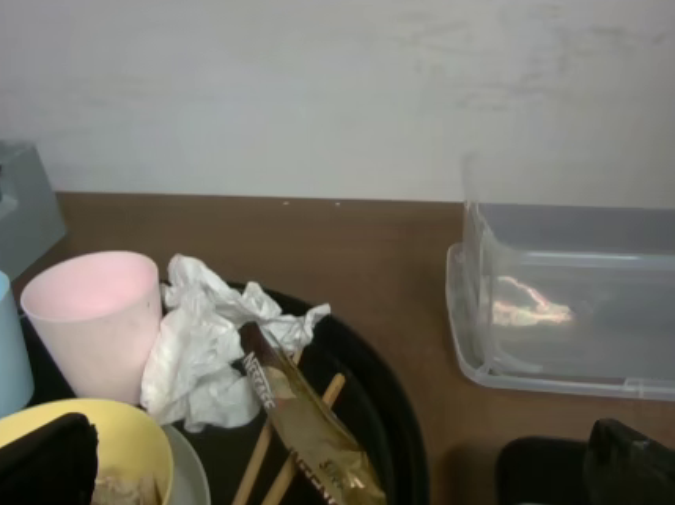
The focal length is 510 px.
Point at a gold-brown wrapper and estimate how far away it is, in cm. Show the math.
Location: (329, 453)
Opposite edges: (291, 450), (335, 417)
Span in the image = sqrt((335 - 291)**2 + (450 - 417)**2) = 55 px
True span ~ 3.1 cm
Depth = focal length * true span / span in the image = 510 * 3.1 / 55 = 28.7 cm
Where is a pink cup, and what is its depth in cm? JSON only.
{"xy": [92, 298], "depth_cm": 33.5}
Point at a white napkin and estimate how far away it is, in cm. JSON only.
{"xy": [195, 390], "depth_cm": 31.3}
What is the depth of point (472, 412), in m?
0.326
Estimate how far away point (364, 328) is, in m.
0.406
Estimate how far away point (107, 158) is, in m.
0.650
